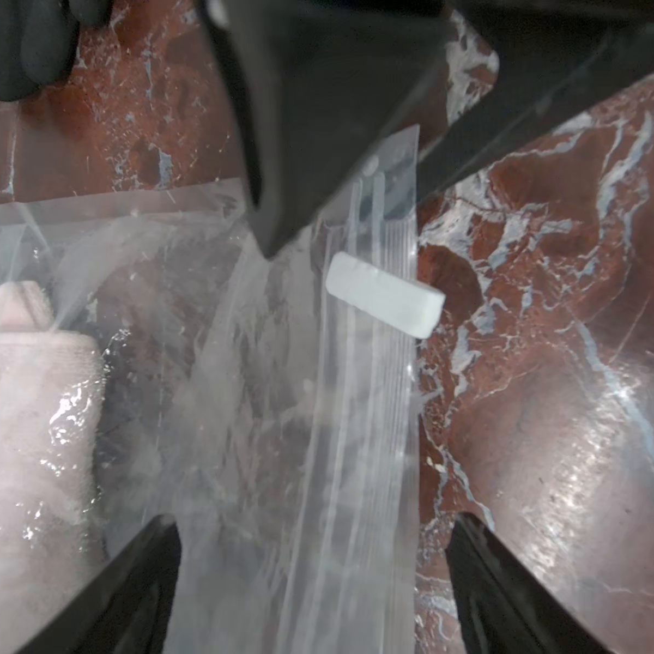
Operator: Can you tell me the distance from the gripper's fingers to the white slider?
a) 4.6 cm
b) 8.1 cm
Robot: b
